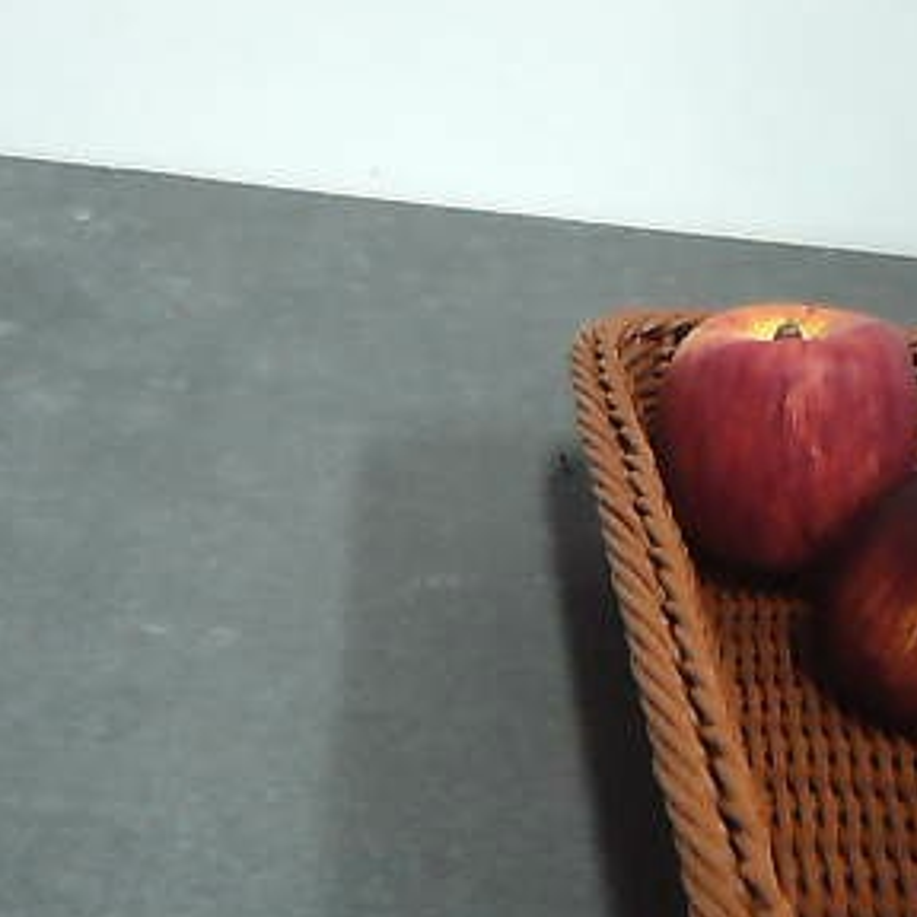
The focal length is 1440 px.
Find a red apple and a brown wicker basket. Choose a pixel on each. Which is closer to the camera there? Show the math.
Red apple: at (788, 415), depth ~ 36.0 cm
Brown wicker basket: at (864, 864), depth ~ 30.2 cm
Comparison: 30.2 < 36.0
Answer: brown wicker basket
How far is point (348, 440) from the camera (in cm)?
47.1
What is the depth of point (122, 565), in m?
0.391
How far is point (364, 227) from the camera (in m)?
0.660
